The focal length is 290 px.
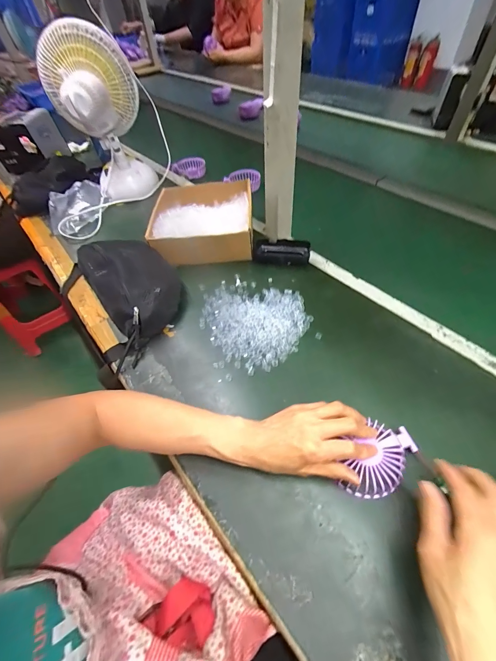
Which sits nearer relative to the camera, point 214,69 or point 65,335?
point 65,335

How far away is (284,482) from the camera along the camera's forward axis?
35.3 centimetres

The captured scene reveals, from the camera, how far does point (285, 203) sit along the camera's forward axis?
597 mm

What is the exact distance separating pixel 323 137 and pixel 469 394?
1.036 meters

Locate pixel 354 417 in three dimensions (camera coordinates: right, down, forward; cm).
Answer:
(11.8, 9.7, 32.3)

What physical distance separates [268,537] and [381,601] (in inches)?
4.64

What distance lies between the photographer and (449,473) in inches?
11.22

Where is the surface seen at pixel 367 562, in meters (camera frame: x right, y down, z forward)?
(0.123, 0.239, 0.300)

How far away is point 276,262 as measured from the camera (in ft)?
1.888

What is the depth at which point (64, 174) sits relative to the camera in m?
0.839

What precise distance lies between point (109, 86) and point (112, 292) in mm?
547

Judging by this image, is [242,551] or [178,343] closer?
[242,551]

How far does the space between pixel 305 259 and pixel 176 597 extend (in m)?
0.530

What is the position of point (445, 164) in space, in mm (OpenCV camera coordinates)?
(623, -523, 920)

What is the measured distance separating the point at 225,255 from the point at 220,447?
0.382 metres

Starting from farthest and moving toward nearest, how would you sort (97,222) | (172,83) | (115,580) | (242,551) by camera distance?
(172,83), (97,222), (115,580), (242,551)

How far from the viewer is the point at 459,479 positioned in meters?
0.278

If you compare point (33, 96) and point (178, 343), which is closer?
point (178, 343)

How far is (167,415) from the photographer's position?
358 millimetres

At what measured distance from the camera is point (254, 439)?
327 mm

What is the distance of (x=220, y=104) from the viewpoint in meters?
1.328

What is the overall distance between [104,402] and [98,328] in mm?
213

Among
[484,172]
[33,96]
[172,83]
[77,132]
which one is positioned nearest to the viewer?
[484,172]
